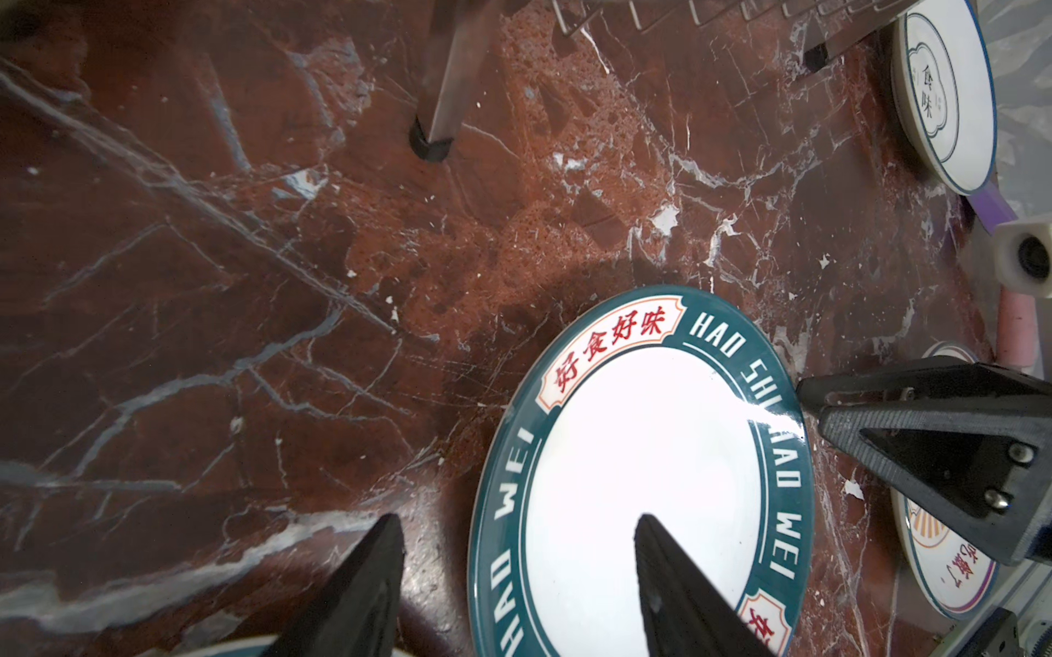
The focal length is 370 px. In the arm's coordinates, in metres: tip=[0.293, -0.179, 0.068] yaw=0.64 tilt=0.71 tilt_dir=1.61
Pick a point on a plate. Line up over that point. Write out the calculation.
Plate: at (638, 443)
Where the gripper would land: (474, 496)
Offset right in the picture ≈ 0.092 m
Offset up in the picture ≈ 0.005 m
Picture right, in the arm's axes = (cos(yaw), sin(yaw)) = (cos(0.64), sin(0.64)) = (0.802, 0.597)
Picture up, in the arm's axes = (-sin(yaw), cos(yaw)) = (-0.597, 0.802)
Move = offset right * picture right + offset up * picture up = 0.092 * (0.802, 0.597) + 0.005 * (-0.597, 0.802) = (0.071, 0.059) m
New position = tip + move = (0.293, -0.179) + (0.071, 0.059) = (0.364, -0.120) m
Distance to move = sqrt(0.071^2 + 0.059^2) = 0.092 m
Lined up to begin with (within 0.02 m)? 0.092 >= 0.02, so no
